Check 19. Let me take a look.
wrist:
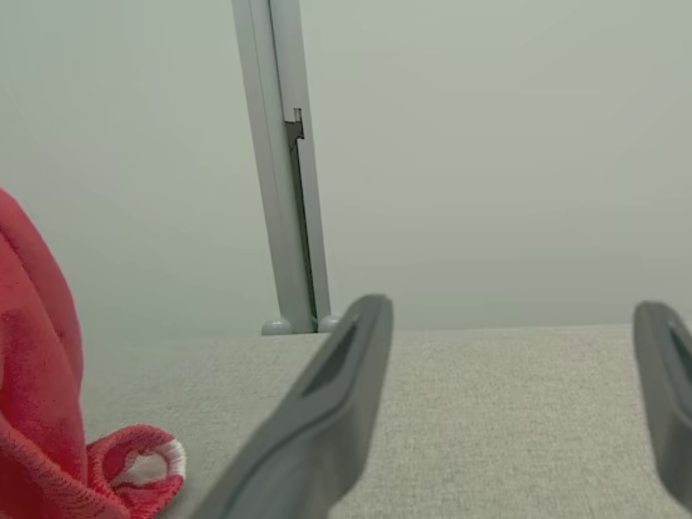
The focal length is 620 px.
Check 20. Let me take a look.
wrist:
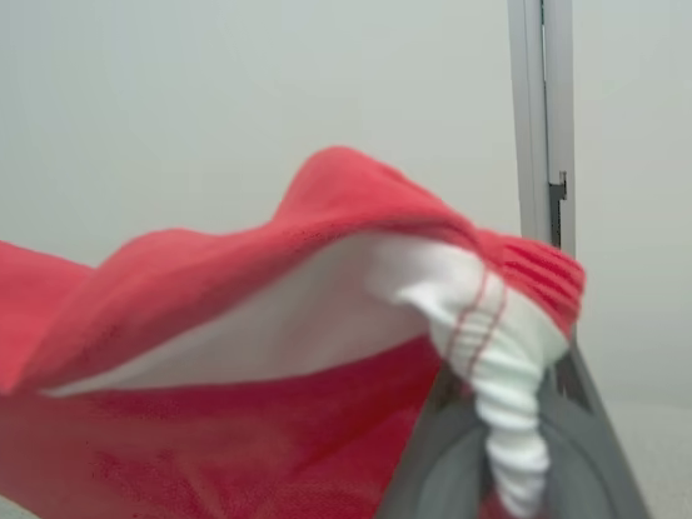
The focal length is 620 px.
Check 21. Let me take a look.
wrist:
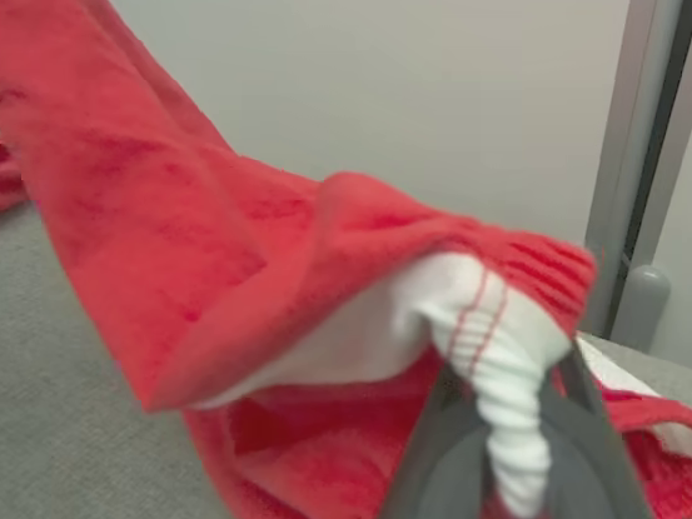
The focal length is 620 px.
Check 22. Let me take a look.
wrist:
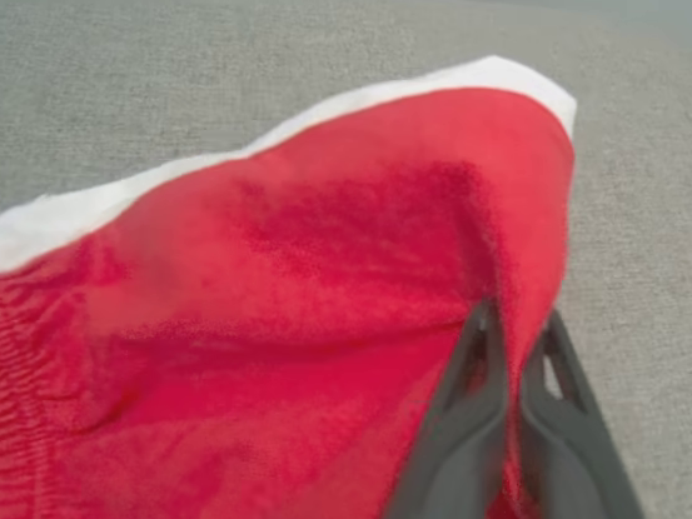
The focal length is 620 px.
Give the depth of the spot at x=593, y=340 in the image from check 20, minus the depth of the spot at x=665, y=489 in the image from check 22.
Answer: 0.538 metres
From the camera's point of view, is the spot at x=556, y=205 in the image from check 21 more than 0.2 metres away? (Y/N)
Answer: Y
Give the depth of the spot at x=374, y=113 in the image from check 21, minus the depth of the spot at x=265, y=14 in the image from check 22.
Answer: 0.304 metres
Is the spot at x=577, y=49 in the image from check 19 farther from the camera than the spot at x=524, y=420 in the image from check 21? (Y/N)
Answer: Y
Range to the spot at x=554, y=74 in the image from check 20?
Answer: 0.649 metres
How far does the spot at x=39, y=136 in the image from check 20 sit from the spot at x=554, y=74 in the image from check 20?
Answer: 0.764 metres
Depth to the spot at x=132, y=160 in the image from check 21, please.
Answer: 0.151 metres
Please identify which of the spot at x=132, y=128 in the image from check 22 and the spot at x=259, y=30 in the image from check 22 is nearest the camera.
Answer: the spot at x=132, y=128 in the image from check 22
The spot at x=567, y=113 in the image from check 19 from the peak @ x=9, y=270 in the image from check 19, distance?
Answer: 0.569 metres
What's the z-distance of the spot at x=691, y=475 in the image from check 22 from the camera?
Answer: 0.175 metres
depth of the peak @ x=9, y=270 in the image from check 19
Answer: 0.246 metres
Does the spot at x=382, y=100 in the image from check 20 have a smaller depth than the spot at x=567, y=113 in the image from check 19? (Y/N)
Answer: N
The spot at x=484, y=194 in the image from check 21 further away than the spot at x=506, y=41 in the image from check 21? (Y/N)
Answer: Y
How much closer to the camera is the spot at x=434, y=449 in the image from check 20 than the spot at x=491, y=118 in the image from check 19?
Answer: 0.607 metres
